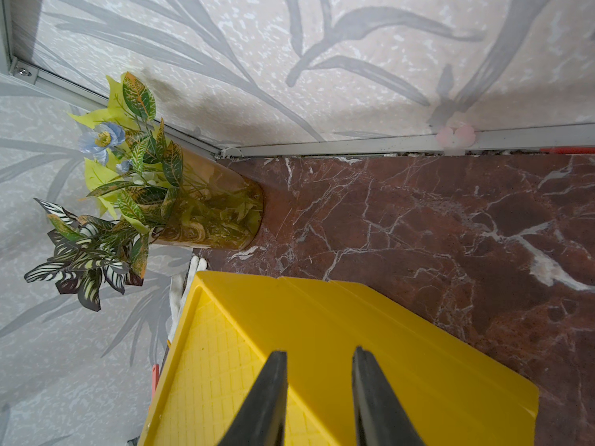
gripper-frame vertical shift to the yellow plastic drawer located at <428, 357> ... Down 86 mm.
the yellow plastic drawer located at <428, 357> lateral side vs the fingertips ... Right.
